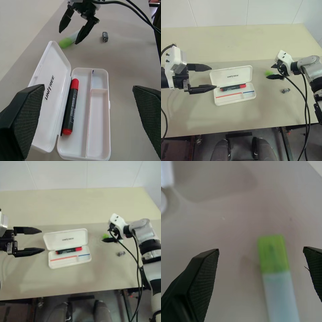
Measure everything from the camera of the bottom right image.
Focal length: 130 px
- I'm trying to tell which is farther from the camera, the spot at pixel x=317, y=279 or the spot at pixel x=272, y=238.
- The spot at pixel x=272, y=238.
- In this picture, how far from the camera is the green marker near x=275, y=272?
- It's about 0.115 m away.
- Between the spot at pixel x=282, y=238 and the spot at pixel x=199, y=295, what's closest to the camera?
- It's the spot at pixel x=199, y=295.
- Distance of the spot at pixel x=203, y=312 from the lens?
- 0.071 m, roughly.
